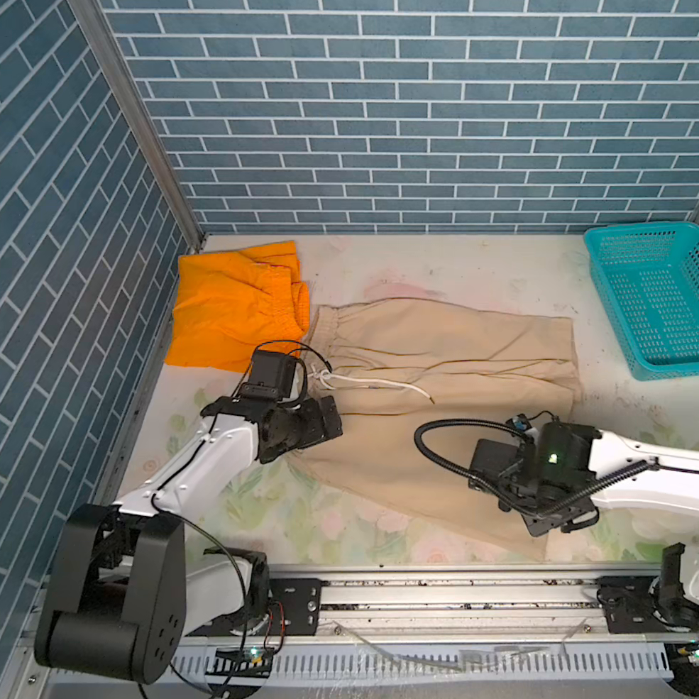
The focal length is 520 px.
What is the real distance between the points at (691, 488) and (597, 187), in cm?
83.2
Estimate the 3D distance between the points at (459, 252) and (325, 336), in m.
0.38
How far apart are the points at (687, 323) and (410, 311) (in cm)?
57.7
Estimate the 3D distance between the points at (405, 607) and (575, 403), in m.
0.44
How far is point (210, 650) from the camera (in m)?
0.72
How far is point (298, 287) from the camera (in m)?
1.09
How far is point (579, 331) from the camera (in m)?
1.08
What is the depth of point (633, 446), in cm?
51.8
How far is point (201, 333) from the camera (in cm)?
102.1
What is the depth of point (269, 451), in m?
0.80
